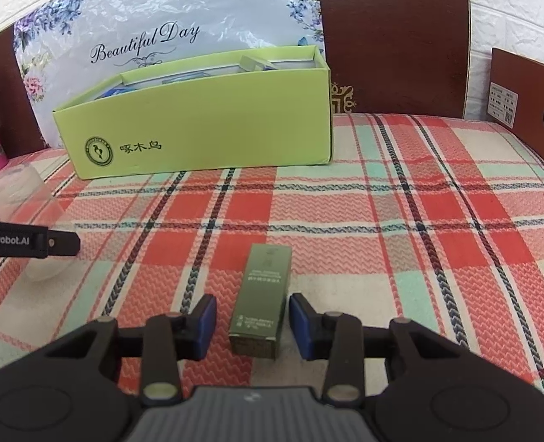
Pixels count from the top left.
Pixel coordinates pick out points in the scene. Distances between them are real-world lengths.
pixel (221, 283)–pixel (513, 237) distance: 219 mm
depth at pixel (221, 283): 181 mm
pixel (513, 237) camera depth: 188 mm
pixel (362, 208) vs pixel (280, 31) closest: Pixel (362, 208)
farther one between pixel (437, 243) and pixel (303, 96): Pixel (303, 96)
